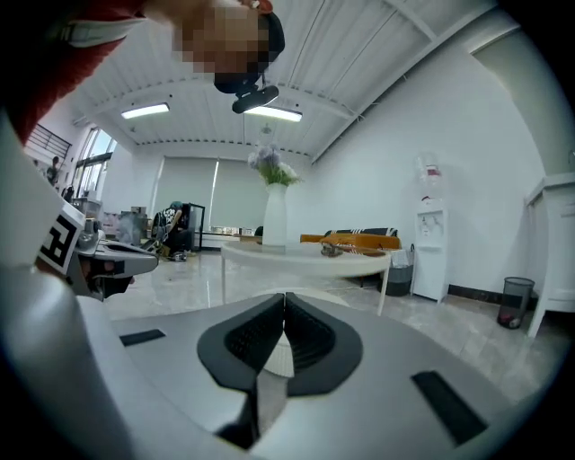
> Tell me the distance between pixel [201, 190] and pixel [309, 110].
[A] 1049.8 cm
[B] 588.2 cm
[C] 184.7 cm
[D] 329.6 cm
D
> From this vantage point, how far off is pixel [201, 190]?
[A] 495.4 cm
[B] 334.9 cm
B
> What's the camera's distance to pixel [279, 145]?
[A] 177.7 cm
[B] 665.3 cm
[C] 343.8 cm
C
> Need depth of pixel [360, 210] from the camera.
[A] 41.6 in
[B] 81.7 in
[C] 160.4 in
B
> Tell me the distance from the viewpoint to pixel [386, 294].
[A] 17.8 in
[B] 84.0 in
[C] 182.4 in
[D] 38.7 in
D
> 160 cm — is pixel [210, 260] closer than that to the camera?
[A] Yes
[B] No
B
